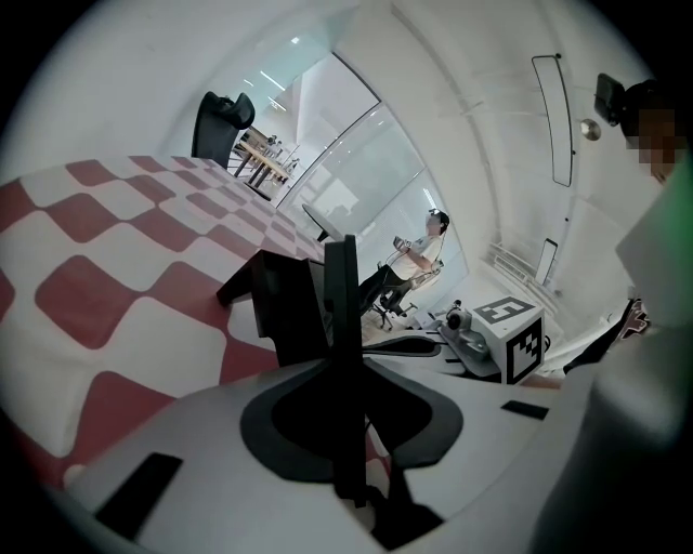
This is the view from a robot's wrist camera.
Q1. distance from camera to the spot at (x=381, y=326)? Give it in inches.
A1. about 122.5 inches

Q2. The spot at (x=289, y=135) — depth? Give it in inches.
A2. about 79.2 inches

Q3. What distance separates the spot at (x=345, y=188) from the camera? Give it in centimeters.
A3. about 201.5 centimeters

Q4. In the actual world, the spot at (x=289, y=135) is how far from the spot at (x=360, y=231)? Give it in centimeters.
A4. about 191.3 centimeters

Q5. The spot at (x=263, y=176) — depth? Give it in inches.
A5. about 87.2 inches

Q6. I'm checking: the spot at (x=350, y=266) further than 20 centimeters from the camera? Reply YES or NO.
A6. NO

